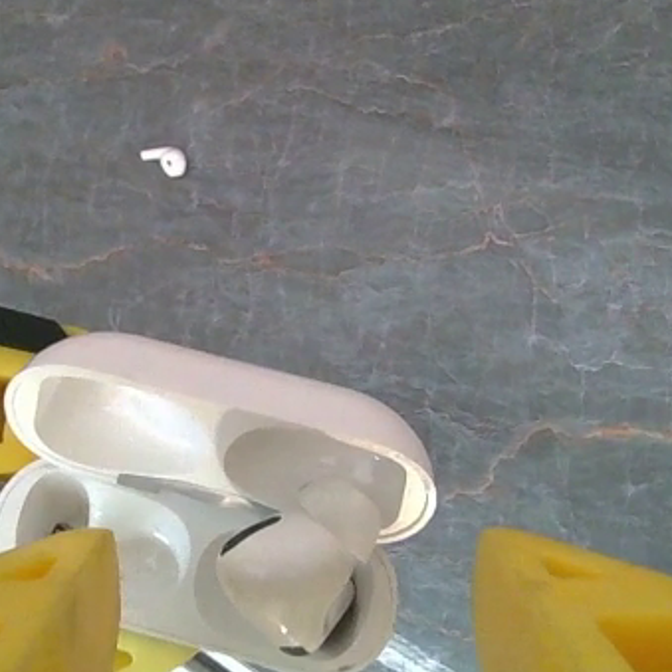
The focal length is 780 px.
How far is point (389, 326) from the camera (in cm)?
39.8
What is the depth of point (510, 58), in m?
0.397
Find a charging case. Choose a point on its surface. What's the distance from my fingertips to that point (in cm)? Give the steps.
Where the fingertips would meet: pixel (296, 564), depth ≈ 9.3 cm
Charging case: pixel (169, 447), depth ≈ 10.9 cm
Ahead = object depth - fingertip depth = 10.9 - 9.3 = 1.6 cm
Right of the fingertips ≈ -1.8 cm
Down from the fingertips ≈ -1.1 cm
Total distance = sqrt(ahead^2 + right^2 + down^2) = sqrt(1.6^2 + (-1.8)^2 + (-1.1)^2) = 2.6 cm
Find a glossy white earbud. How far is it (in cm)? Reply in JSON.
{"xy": [173, 161], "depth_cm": 45.7}
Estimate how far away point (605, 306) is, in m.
0.359
